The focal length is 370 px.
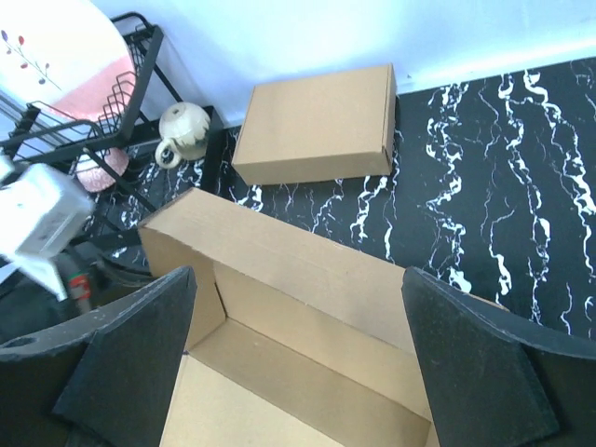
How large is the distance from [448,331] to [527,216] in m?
0.448

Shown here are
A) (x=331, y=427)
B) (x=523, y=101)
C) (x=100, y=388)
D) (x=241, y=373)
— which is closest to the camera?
(x=100, y=388)

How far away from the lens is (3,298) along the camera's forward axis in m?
0.223

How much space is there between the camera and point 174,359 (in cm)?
12.5

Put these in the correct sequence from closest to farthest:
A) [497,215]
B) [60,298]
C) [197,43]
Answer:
[60,298], [497,215], [197,43]

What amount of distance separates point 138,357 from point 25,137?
565mm

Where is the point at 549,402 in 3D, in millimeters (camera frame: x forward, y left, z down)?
(62, -43, 30)

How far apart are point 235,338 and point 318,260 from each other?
201mm

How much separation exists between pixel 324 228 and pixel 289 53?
0.314 meters

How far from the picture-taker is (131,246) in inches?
27.50

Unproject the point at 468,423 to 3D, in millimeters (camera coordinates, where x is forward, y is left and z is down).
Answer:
(92, -43, 50)

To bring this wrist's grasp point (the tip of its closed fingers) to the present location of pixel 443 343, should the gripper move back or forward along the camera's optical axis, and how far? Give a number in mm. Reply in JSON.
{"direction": "back", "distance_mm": 42}

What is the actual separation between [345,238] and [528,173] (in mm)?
268

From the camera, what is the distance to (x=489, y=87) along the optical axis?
0.585 m

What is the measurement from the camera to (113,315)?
0.307ft

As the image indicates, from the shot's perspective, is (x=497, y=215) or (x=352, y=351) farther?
(x=497, y=215)

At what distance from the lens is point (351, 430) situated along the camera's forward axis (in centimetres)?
33.7

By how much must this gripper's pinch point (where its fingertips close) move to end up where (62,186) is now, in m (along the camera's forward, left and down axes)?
(0.058, 0.135, -0.043)

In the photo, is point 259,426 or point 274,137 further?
point 274,137

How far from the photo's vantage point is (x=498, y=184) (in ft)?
1.655

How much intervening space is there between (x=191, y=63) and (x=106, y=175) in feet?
0.971

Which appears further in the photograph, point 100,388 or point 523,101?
point 523,101

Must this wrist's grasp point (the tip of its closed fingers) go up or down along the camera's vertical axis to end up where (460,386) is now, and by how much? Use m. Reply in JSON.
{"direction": "down", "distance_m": 0.023}

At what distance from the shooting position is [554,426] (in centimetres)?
6.4

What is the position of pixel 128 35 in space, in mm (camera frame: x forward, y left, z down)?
(596, 286, -317)

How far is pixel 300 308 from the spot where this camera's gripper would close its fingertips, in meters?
0.203

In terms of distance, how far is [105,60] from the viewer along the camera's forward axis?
0.512m
